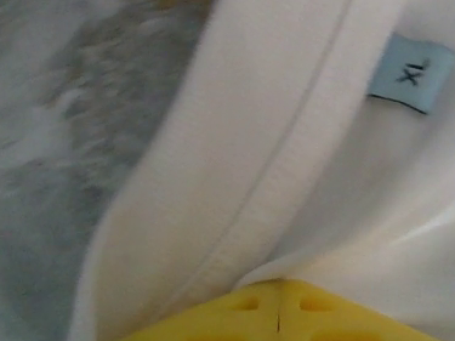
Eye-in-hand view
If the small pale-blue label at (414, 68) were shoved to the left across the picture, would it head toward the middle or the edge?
the middle

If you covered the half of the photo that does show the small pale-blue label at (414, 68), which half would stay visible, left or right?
left

